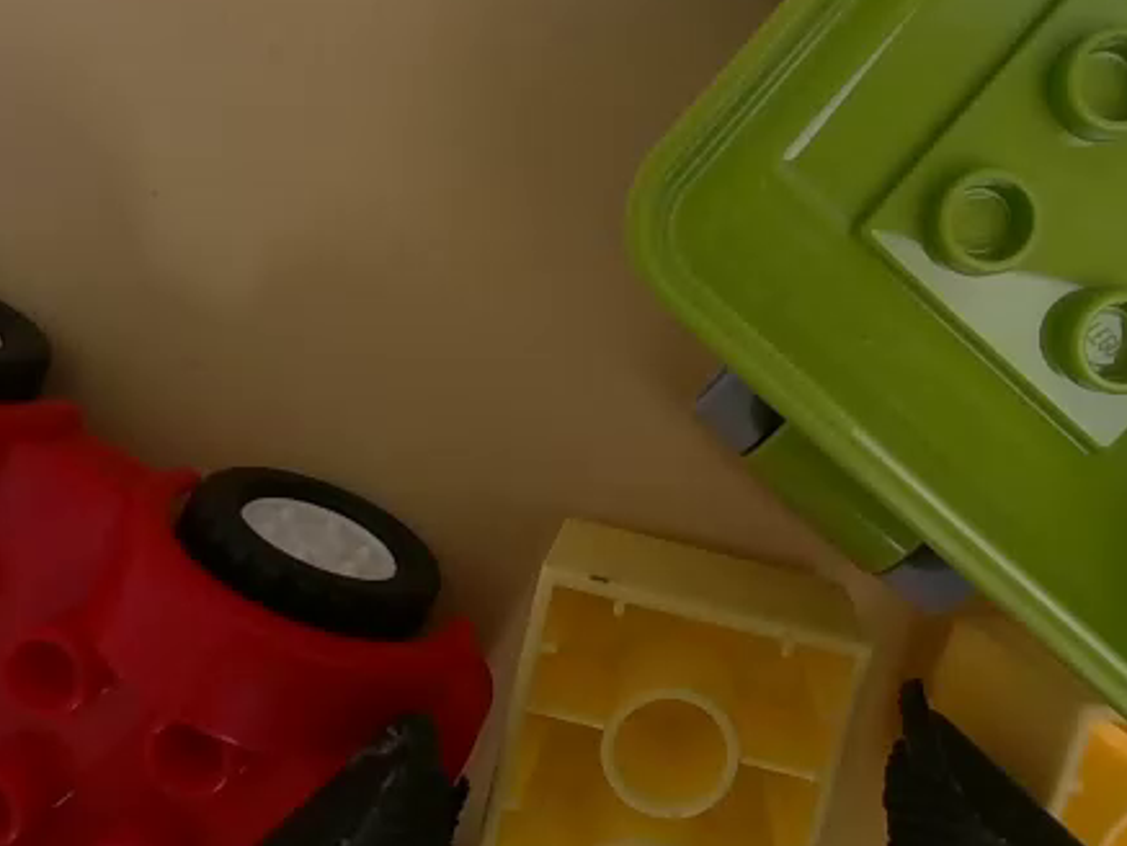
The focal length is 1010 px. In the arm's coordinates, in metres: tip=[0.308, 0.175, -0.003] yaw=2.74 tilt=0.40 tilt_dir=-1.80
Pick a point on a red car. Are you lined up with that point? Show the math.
Red car: pixel (94, 664)
Where the gripper would land: (661, 769)
Error right in the picture ≈ -0.052 m
Error up in the picture ≈ 0.010 m
Picture right, in the arm's axes = (cos(yaw), sin(yaw)) = (cos(2.74), sin(2.74)) = (-0.920, 0.391)
Picture up, in the arm's axes = (-sin(yaw), cos(yaw)) = (-0.391, -0.920)
Move = error right × picture right + error up × picture up = -0.052 × (-0.920, 0.391) + 0.010 × (-0.391, -0.920) = (0.044, -0.030) m
Goal = tip + move = (0.308, 0.175) + (0.044, -0.030) = (0.352, 0.145) m
Distance to move = √(0.044² + (-0.030)²) = 0.053 m
Lined up (within 0.02 m)? 0.053 ≥ 0.02, so no
